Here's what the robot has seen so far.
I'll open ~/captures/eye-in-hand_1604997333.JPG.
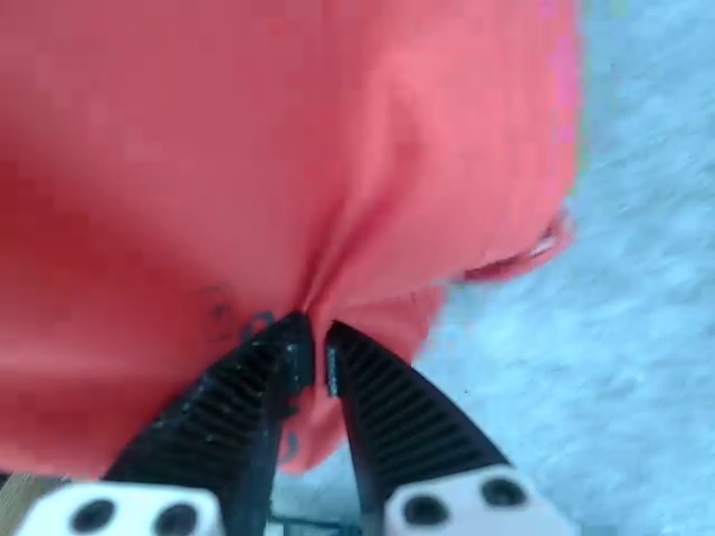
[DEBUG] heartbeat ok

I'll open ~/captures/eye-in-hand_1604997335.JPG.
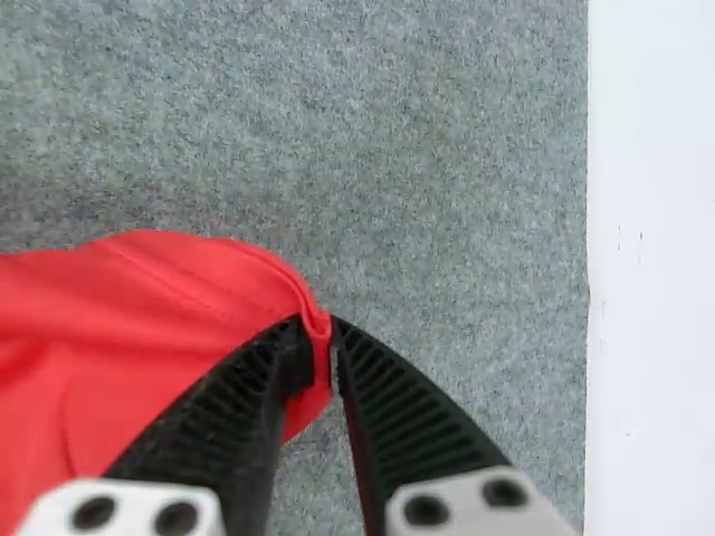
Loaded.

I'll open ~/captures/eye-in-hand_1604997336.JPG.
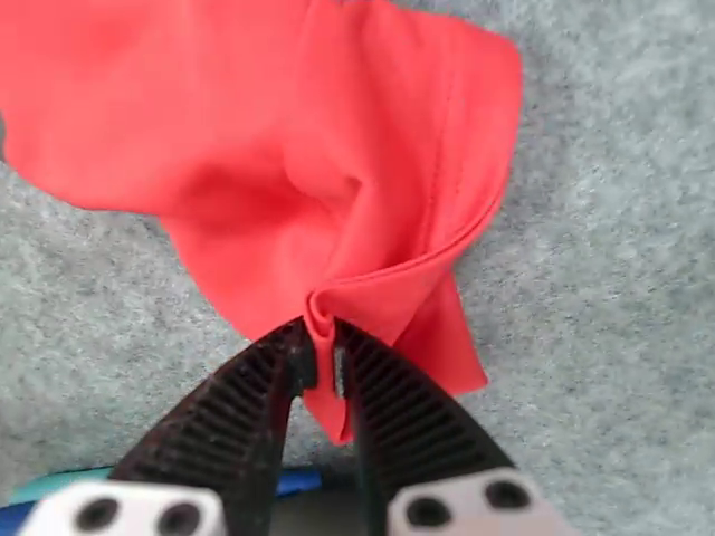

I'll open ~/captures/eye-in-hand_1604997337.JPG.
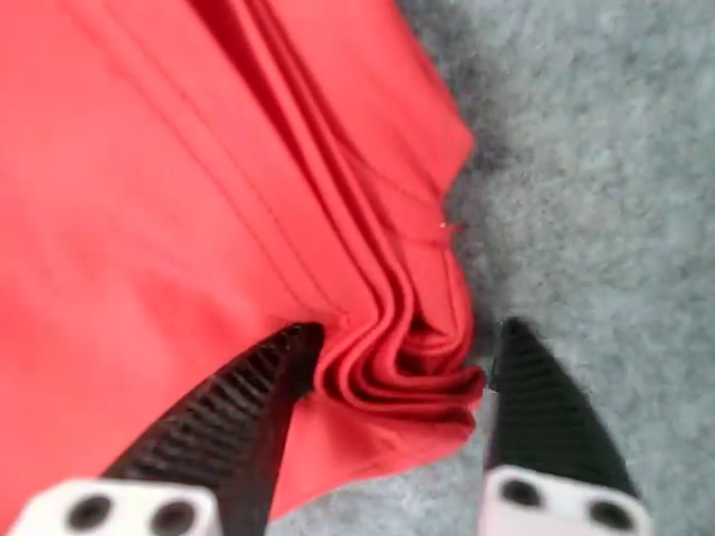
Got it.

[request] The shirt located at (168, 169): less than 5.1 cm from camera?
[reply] No
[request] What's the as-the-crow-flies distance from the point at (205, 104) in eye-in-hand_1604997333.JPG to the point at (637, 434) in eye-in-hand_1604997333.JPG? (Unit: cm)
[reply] 22.6 cm
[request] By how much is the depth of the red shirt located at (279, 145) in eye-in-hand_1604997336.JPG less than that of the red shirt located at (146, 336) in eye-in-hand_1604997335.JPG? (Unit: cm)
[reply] 3.1 cm
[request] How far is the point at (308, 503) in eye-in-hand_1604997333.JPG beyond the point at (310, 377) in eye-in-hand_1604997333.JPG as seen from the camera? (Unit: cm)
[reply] 15.3 cm
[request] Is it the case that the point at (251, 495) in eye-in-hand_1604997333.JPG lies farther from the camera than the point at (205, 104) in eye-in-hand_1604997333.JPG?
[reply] No
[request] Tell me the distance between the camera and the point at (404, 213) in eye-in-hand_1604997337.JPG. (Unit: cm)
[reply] 10.4 cm
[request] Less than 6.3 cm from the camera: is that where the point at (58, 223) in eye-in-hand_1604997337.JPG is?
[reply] No
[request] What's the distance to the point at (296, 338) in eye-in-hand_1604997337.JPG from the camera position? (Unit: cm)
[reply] 11.4 cm
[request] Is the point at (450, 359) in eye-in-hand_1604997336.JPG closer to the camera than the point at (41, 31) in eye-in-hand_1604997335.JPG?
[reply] Yes
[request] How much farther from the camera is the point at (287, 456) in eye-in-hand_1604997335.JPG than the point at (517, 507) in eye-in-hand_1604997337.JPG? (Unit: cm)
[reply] 18.1 cm
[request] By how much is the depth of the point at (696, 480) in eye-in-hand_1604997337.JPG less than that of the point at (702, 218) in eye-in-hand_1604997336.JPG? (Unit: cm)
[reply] 2.5 cm
